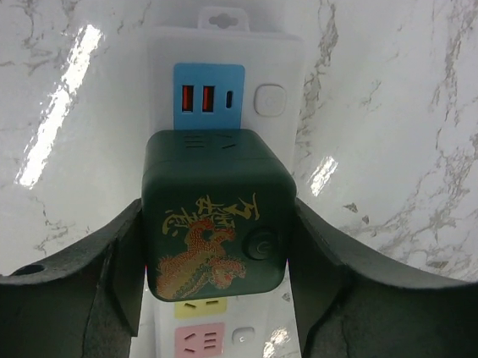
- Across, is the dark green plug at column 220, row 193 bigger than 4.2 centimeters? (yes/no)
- yes
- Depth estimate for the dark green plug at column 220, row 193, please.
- about 11.4 centimeters
